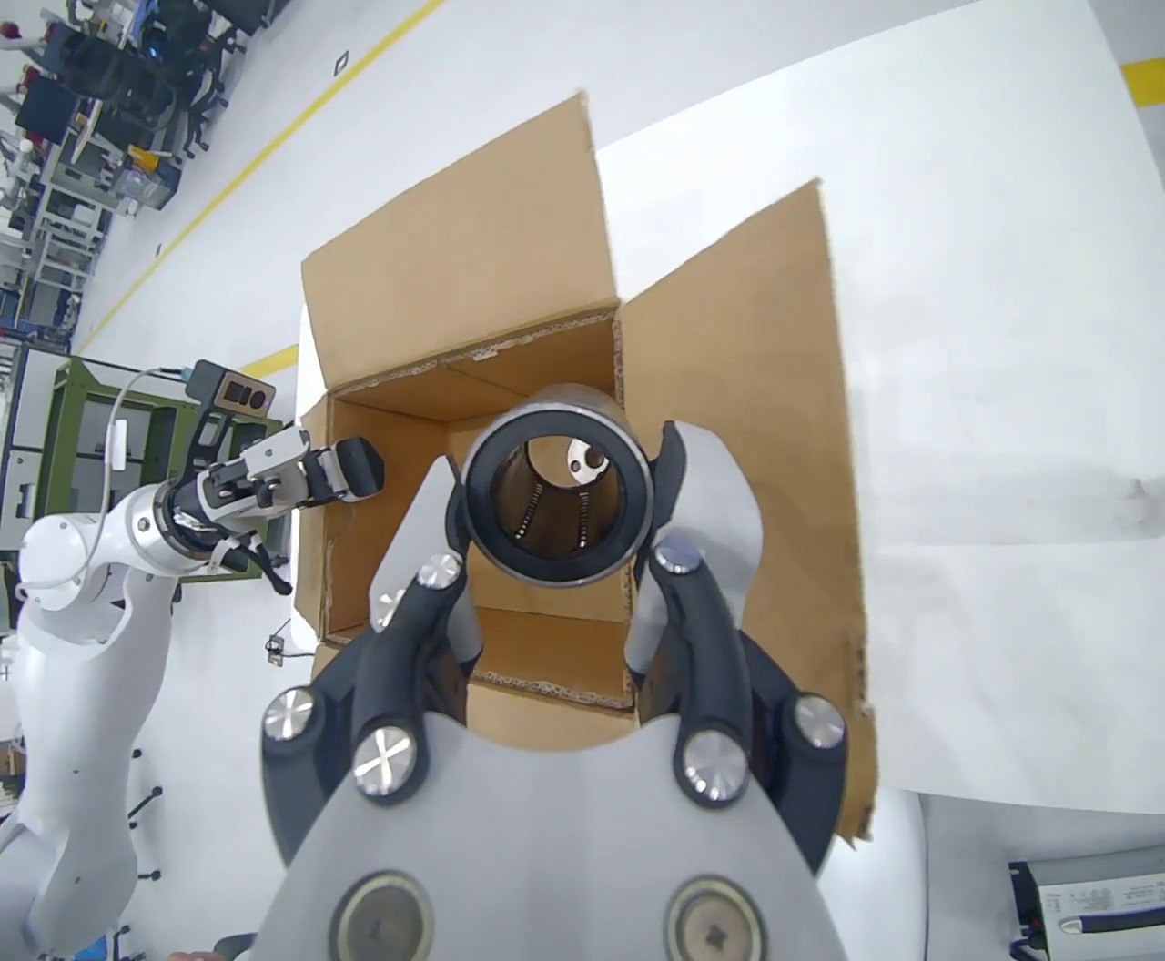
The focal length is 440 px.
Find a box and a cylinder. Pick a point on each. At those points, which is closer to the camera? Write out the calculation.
Box: pixel (471, 295), depth: about 30.0 cm
Cylinder: pixel (560, 495), depth: about 15.8 cm
Comparison: 15.8 < 30.0
Closer: cylinder
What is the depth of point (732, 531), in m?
0.09
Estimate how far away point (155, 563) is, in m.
0.33
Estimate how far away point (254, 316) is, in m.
2.27
